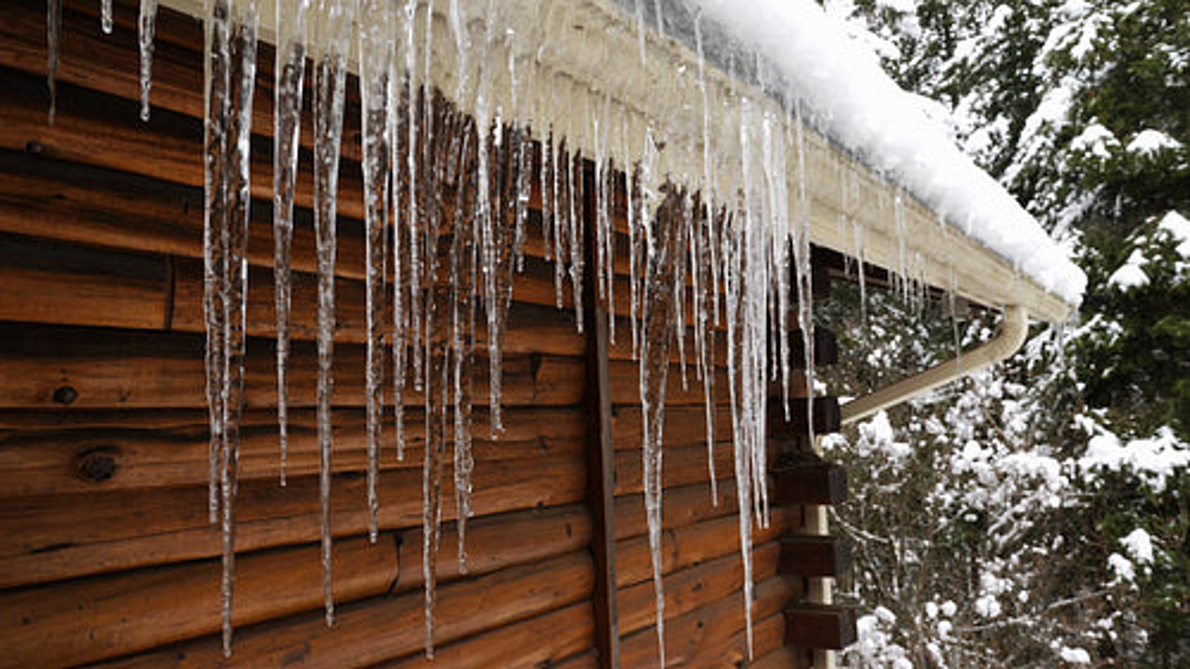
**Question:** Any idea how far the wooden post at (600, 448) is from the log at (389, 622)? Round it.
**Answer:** approximately 68 cm

